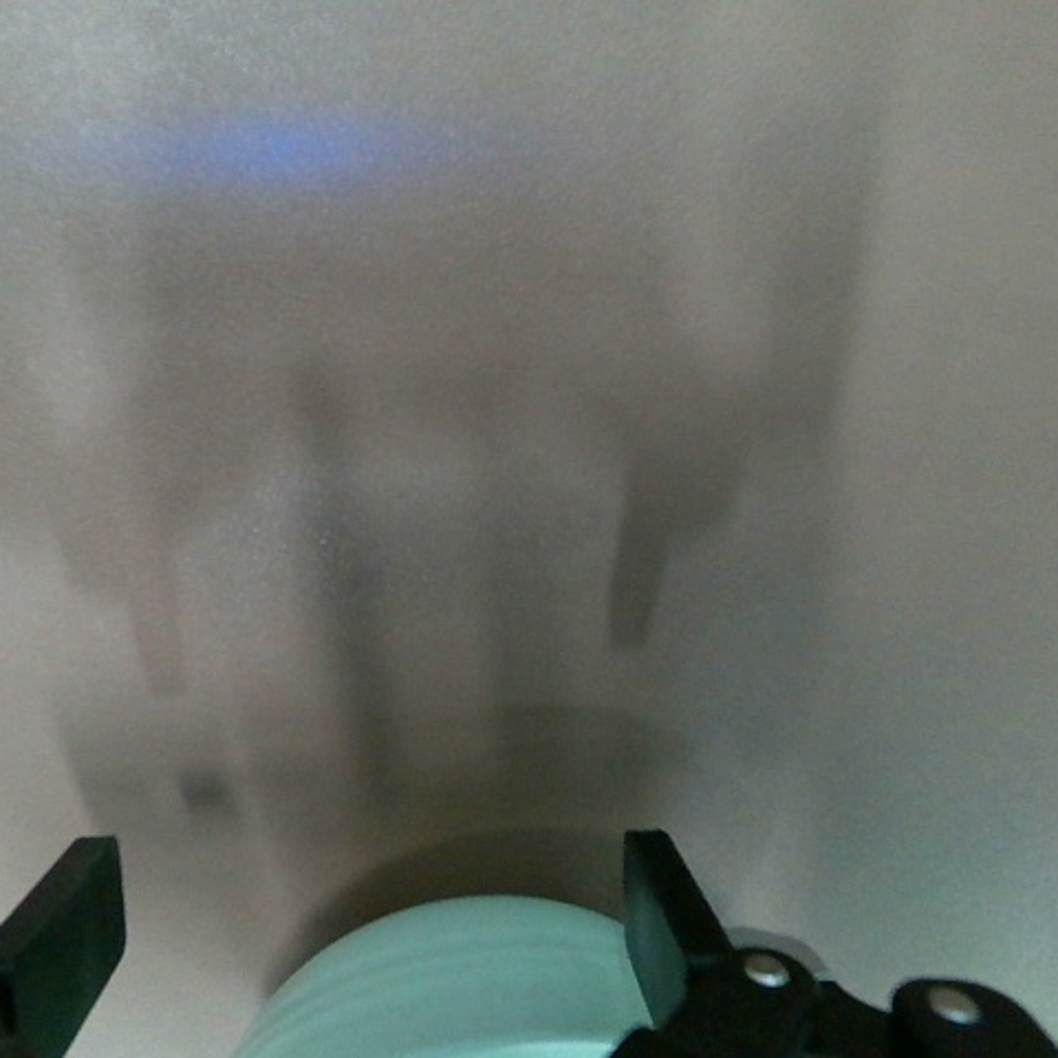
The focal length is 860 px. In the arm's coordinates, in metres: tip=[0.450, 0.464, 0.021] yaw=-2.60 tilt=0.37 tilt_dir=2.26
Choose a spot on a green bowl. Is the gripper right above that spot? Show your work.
Green bowl: at (472, 979)
Where the gripper would land: (375, 753)
Error right in the picture ≈ 0.018 m
Error up in the picture ≈ -0.022 m
Picture right, in the arm's axes = (cos(yaw), sin(yaw)) = (cos(-2.60), sin(-2.60)) = (-0.857, -0.516)
Picture up, in the arm's axes = (-sin(yaw), cos(yaw)) = (0.516, -0.857)
Move = error right * picture right + error up * picture up = 0.018 * (-0.857, -0.516) + (-0.022) * (0.516, -0.857) = (-0.027, 0.010) m
New position = tip + move = (0.450, 0.464) + (-0.027, 0.010) = (0.423, 0.474) m
Distance to move = sqrt((-0.027)^2 + 0.010^2) = 0.029 m
Lined up (within 0.02 m)? 0.029 >= 0.02, so no
